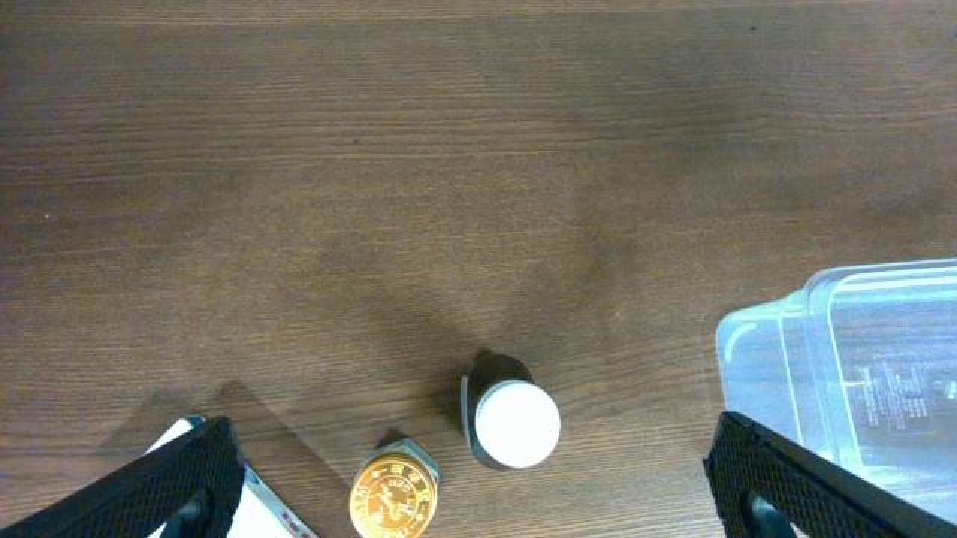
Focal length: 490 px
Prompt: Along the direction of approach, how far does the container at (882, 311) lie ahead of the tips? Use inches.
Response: 7.8 inches

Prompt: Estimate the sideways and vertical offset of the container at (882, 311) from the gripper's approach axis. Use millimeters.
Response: 263 millimeters to the right / 89 millimeters down

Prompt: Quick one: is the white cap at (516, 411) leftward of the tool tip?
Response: no

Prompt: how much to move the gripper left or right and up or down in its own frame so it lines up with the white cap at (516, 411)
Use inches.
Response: 0.6 inches to the right / 2.0 inches down

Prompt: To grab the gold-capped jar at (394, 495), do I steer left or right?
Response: left

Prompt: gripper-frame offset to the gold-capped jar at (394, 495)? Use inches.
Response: 1.5 inches to the left / 4.6 inches down / 3.2 inches forward

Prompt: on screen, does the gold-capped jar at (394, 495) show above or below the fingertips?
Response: below

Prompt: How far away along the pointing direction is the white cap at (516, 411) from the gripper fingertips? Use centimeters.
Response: 6.4 centimeters

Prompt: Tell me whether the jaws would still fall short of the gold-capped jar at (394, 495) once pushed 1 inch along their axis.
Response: yes

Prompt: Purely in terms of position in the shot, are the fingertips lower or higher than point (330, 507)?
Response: higher

